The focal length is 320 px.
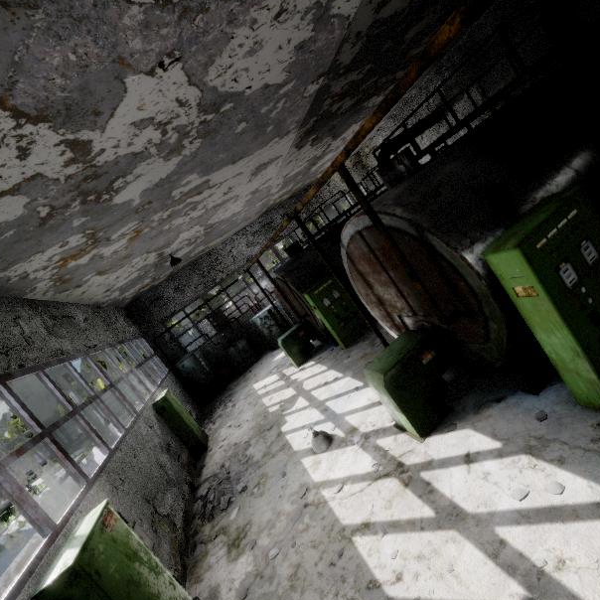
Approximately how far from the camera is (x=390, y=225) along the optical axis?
16.5 ft

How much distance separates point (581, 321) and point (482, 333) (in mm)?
1243

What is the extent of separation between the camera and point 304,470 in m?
6.81

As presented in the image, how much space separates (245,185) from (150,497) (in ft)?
32.4

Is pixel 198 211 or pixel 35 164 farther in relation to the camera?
pixel 198 211

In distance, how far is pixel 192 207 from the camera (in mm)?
10003

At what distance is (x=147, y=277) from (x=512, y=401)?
14432 mm

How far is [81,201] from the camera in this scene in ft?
19.0

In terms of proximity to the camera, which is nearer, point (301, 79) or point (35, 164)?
point (35, 164)

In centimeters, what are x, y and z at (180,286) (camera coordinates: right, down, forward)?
(-701, -80, 1843)

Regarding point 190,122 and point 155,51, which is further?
point 190,122

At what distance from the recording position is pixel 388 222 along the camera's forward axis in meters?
5.02

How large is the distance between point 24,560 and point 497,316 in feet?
68.4

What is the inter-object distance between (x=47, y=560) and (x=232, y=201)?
11.2 metres

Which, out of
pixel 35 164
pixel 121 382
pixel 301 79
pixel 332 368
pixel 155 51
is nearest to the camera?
pixel 155 51

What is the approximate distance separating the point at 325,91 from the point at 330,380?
8.33 metres

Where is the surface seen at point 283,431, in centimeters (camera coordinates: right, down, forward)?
(-46, 366, 893)

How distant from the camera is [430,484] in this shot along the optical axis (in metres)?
4.68

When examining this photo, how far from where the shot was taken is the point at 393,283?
236 inches

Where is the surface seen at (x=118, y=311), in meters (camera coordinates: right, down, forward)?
(-9.10, 0.56, 15.77)

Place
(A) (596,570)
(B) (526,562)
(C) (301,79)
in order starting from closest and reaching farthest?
(A) (596,570) → (B) (526,562) → (C) (301,79)

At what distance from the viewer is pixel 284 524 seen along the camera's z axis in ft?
19.1

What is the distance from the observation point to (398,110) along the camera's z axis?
17391mm
